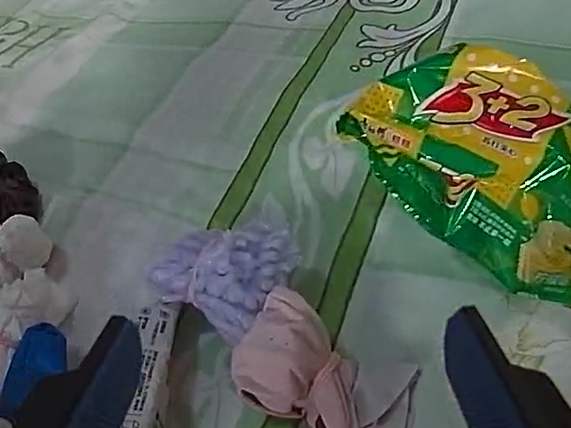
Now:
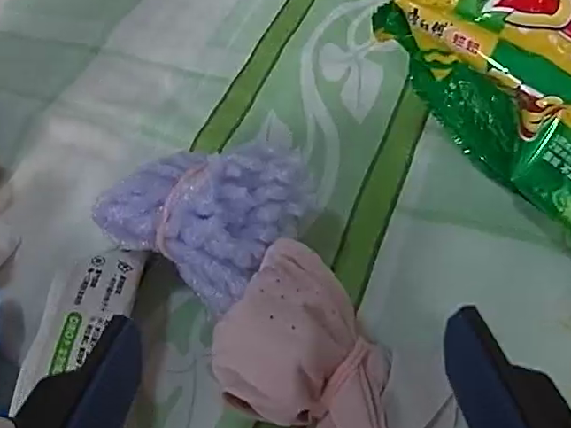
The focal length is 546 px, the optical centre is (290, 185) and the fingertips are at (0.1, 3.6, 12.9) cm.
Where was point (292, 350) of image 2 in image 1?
[286, 360]
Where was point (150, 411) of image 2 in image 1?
[187, 417]
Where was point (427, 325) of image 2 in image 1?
[389, 343]
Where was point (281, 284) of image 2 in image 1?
[276, 317]
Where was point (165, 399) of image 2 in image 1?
[199, 407]
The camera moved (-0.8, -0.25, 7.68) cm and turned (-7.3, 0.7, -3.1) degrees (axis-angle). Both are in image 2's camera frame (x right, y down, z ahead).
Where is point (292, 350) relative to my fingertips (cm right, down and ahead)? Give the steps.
Match in image 1: (286, 360)
Lens distortion: too large to triangulate
Estimated depth ≈ 14.5 cm
Right of the camera = (x − centre x) × depth ÷ focal length = (292 − 290) × 14.5 ÷ 546 = 0.1 cm
Down from the camera = (y − centre y) × depth ÷ focal length = (350 − 185) × 14.5 ÷ 546 = 4.4 cm
Offset = (right, down, depth) − fingertips = (0.1, 4.4, 14.5) − (0.1, 3.6, 12.9) = (0.0, 0.8, 1.6) cm
Is that point where the fingertips would close? maybe
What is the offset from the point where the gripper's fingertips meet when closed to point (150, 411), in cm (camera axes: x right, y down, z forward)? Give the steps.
Match in image 1: (187, 417)
Lens distortion: noticeable, but triangulation still works here
With the camera's turn undone = (187, 417) rotated by (7.3, -0.7, 3.1) degrees = (175, 333)
Disparity in y = 333 − 411 = -78 px
Pixels from centre = 333 − 185 = 148 px
Depth = (focal length × move down − pixels from centre × move ahead) ÷ disparity = (546 × (-0.25) − 148 × 7.68) ÷ (-78) = (-136.5 − 1136.64) ÷ (-78) = -1273.14 ÷ (-78) = 16.3 cm
Right of the camera ≈ -4.6 cm
Down from the camera ≈ 7.4 cm
Offset = (right, down, depth) − fingertips = (-4.6, 7.4, 16.3) − (0.1, 3.6, 12.9) = (-4.7, 3.8, 3.4) cm
Is that point where the fingertips would close? no
